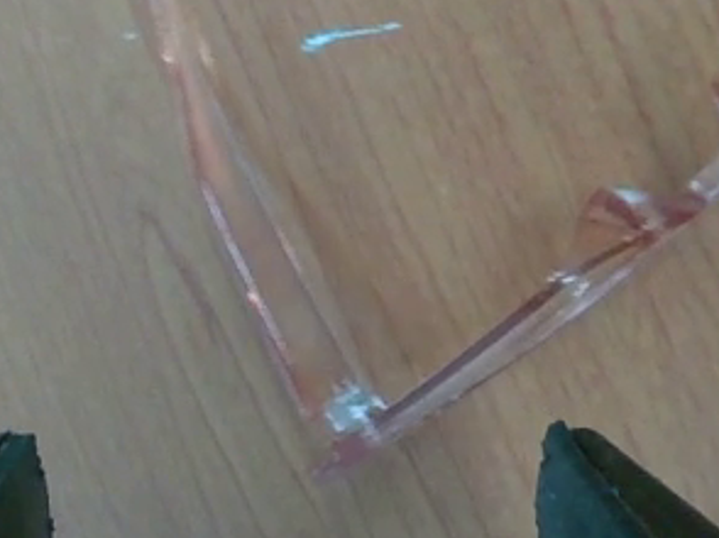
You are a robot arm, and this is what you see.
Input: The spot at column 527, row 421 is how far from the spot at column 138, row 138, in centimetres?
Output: 9.3 centimeters
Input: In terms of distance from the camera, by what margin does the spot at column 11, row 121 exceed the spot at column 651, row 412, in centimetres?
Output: 3.0 centimeters
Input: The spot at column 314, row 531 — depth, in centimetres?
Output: 20.4 centimeters
